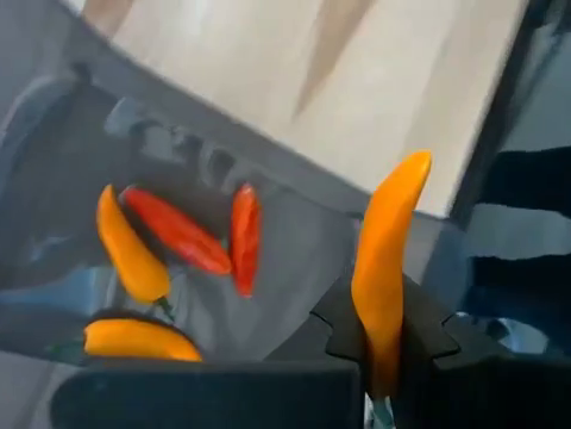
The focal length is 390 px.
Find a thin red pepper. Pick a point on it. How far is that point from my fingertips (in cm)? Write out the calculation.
Where the fingertips would meet: pixel (373, 285), depth ≈ 11.0 cm
Thin red pepper: pixel (181, 234), depth ≈ 18.5 cm
Forward = object depth − fingertip depth = 18.5 − 11.0 = 7.5 cm
Right of the fingertips ≈ -8.5 cm
Down from the fingertips ≈ -1.1 cm
Total distance = √(forward² + right² + down²) = √(7.5² + (-8.5)² + (-1.1)²) = 11.4 cm
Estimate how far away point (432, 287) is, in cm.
26.9
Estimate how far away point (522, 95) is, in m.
0.278
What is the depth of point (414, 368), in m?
0.066
